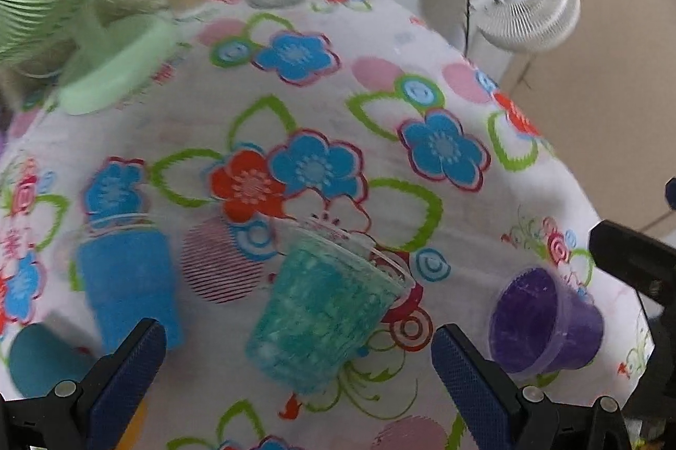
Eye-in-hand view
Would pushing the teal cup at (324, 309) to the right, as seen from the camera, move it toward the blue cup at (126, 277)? no
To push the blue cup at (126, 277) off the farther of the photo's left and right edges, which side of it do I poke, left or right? left
